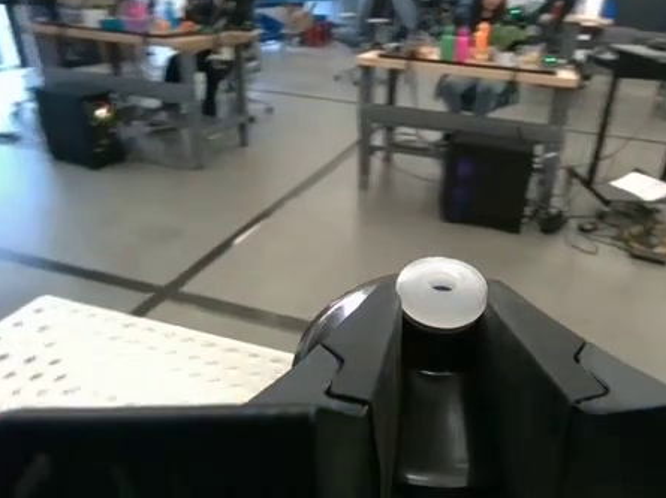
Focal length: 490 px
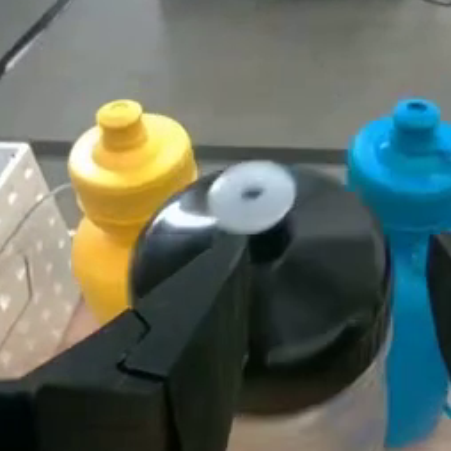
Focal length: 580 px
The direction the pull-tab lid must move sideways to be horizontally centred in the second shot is right.
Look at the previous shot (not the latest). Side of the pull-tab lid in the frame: right.
